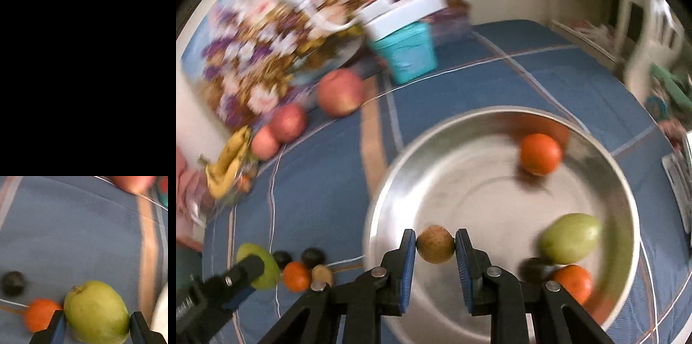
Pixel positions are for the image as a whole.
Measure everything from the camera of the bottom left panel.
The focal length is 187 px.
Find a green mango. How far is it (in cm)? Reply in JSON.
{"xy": [96, 315], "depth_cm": 10.3}
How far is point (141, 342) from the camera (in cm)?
8.7
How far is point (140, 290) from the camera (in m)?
0.23
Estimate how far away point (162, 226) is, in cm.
29.5
